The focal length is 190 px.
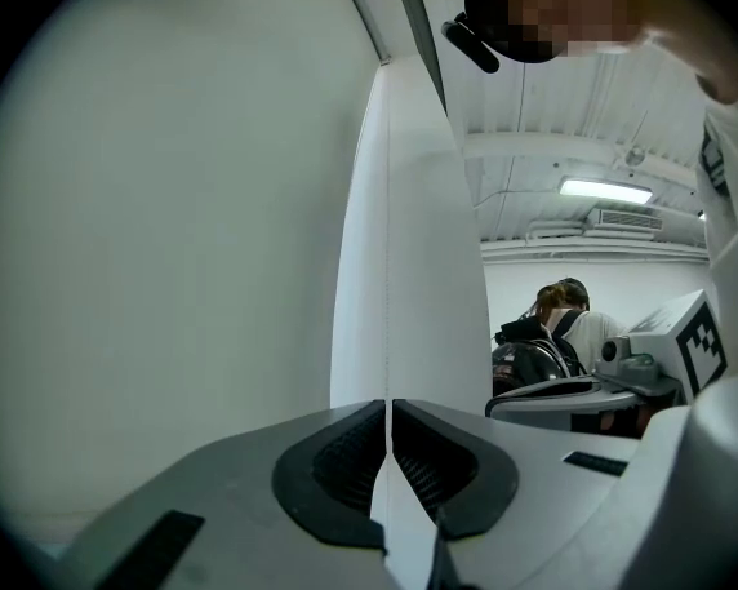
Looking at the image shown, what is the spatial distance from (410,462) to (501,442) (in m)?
0.051

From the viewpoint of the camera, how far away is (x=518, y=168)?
1323 millimetres

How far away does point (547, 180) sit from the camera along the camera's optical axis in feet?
4.285

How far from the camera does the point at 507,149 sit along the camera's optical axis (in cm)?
106.6

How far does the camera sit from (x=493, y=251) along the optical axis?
82.00 inches

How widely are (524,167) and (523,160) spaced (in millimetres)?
79

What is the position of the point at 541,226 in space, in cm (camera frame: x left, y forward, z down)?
(-207.9, 181.6, -87.1)

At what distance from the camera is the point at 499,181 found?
151.5 cm

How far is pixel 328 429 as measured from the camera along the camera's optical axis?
6.6 centimetres

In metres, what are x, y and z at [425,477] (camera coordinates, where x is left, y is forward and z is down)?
(-0.023, 0.064, 0.080)

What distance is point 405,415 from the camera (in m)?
0.082

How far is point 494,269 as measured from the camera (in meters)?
2.287

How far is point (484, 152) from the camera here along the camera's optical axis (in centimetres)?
114.7

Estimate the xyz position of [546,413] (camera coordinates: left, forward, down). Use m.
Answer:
(-0.110, 0.081, 0.073)
